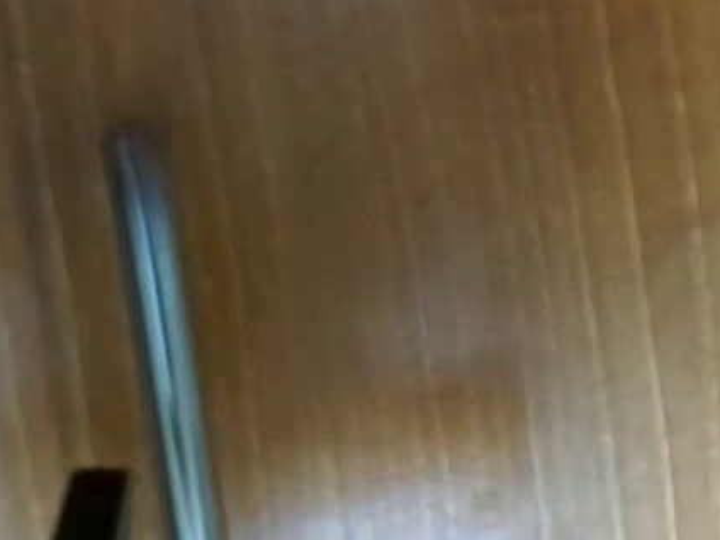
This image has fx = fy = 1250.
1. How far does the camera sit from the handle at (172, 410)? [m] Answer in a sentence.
From the lens, the handle at (172, 410) is about 0.181 m away.
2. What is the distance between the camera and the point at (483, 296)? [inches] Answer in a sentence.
The point at (483, 296) appears at a camera distance of 8.8 in.
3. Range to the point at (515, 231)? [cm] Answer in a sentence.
The depth of the point at (515, 231) is 22.5 cm.
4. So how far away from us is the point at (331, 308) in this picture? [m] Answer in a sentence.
Relative to the camera, the point at (331, 308) sits at a depth of 0.219 m.
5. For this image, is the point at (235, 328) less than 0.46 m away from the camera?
yes
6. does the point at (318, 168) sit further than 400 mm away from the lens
no
